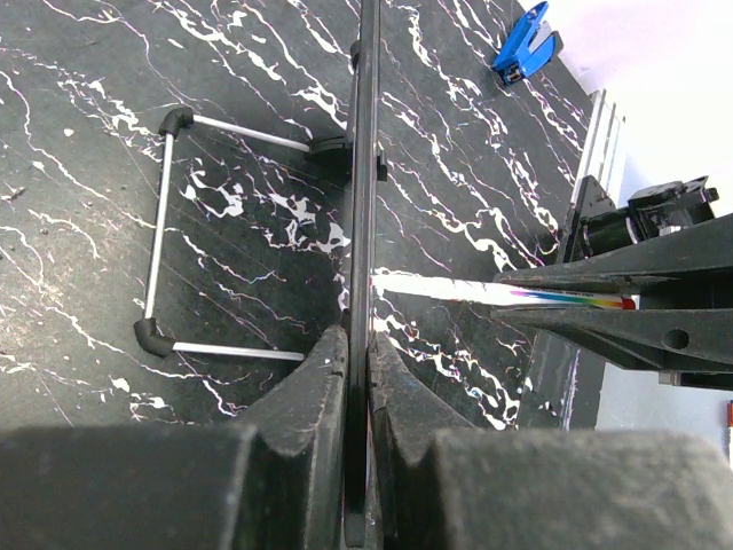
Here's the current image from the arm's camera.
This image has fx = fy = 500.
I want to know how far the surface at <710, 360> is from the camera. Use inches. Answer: roughly 7.8 inches
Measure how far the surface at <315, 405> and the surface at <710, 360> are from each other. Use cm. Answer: roughly 18.8 centimeters
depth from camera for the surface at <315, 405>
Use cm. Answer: roughly 8.6 centimeters
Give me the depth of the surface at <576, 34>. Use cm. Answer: roughly 68.7 centimeters
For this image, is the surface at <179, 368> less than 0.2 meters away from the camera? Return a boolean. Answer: false
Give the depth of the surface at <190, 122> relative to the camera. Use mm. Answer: roughly 326 millimeters
